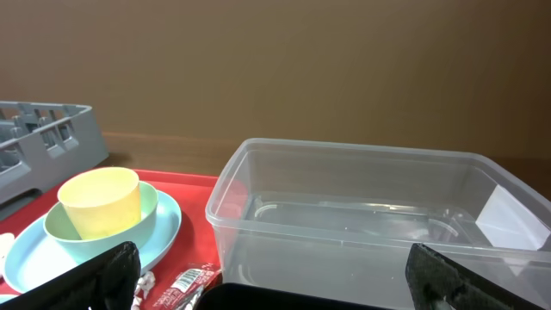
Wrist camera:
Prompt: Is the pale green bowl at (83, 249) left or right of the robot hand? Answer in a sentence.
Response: Relative to the gripper, the pale green bowl is on the left.

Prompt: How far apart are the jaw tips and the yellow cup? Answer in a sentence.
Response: Measured at the fingertips, my distance to the yellow cup is 29.1 cm.

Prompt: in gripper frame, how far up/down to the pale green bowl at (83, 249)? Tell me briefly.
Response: The gripper should go 12.9 cm down.

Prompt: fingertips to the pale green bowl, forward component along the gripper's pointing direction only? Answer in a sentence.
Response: Depth-wise, along the approach, the pale green bowl lies in front of the fingers by 13.8 cm.

